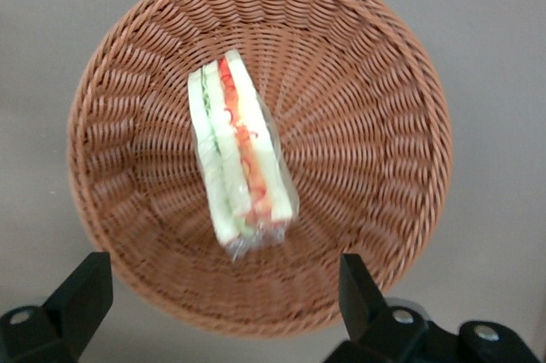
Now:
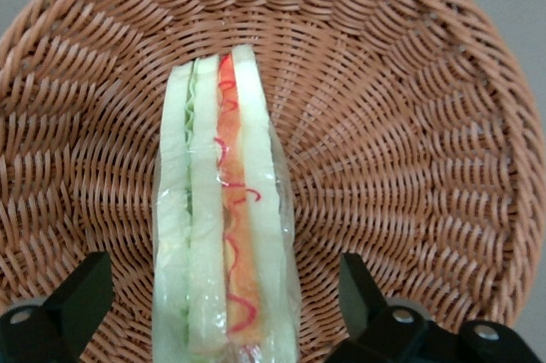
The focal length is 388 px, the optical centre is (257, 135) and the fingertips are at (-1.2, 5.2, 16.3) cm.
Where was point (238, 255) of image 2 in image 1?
[251, 167]
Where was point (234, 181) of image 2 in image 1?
[241, 129]
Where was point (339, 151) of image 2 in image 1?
[310, 107]
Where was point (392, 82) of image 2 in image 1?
[337, 53]
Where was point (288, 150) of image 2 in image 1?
[276, 113]
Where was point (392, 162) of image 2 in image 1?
[349, 108]
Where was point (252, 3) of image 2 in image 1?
[231, 21]
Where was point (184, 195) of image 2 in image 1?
[212, 143]
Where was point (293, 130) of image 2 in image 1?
[276, 99]
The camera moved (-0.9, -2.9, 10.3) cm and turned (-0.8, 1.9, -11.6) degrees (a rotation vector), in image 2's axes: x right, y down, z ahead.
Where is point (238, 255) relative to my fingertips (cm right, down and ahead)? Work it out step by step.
In image 1: (251, 167)
Lens distortion: small
Without the rotation = (251, 167) rotated by (0.8, -1.9, 11.6) degrees = (232, 158)
Shift in y = 158 - 255 = -97 px
Pixels from centre = 158 - 135 = 23 px
Depth = (focal length · move down - pixels from centre · move ahead) / shift = (388 · (-2.9) - 23 · 10.3) / (-97) = (-1125.2 - 236.9) / (-97) = -1362.1 / (-97) = 14.0 cm
Right of the camera = (x - centre x) · depth / focal length = (238 - 257) · 14.0 / 388 = -0.7 cm
Down from the camera = (y - centre y) · depth / focal length = (255 - 135) · 14.0 / 388 = 4.3 cm
From the fingertips = (right, down, depth) - fingertips = (-0.7, 4.3, 14.0) - (-1.2, 5.2, 16.3) = (0.5, -0.9, -2.3) cm
Would closing now pinch that exact spot? maybe
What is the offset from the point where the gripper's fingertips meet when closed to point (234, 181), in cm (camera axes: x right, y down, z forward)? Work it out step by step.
In image 1: (241, 129)
Lens distortion: small
Without the rotation = (241, 129) rotated by (0.8, -1.9, 11.6) degrees = (230, 119)
Shift in y = 119 - 181 = -62 px
Pixels from centre = 119 - 135 = -16 px
Depth = (focal length · move down - pixels from centre · move ahead) / shift = (388 · (-2.9) - (-16) · 10.3) / (-62) = (-1125.2 - (-164.8)) / (-62) = -960.4 / (-62) = 15.5 cm
Right of the camera = (x - centre x) · depth / focal length = (234 - 257) · 15.5 / 388 = -0.9 cm
Down from the camera = (y - centre y) · depth / focal length = (181 - 135) · 15.5 / 388 = 1.8 cm
From the fingertips = (right, down, depth) - fingertips = (-0.9, 1.8, 15.5) - (-1.2, 5.2, 16.3) = (0.3, -3.4, -0.8) cm
Would closing now pinch that exact spot? no
